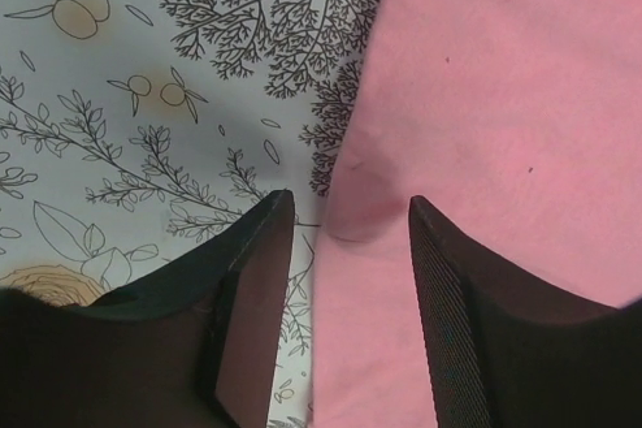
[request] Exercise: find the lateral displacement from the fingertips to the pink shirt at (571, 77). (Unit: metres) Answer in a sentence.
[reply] The lateral move that lines the hand up with the pink shirt at (571, 77) is 0.069 m right.
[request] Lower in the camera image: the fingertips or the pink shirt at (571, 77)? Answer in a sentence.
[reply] The fingertips are lower in the camera image.
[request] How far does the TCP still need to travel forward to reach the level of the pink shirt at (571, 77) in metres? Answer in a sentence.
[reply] The forward distance from the fingertips along the gripper's pointing direction to the pink shirt at (571, 77) is 0.034 m.
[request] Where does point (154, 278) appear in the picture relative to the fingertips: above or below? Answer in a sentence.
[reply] In the picture, point (154, 278) is below the fingertips.
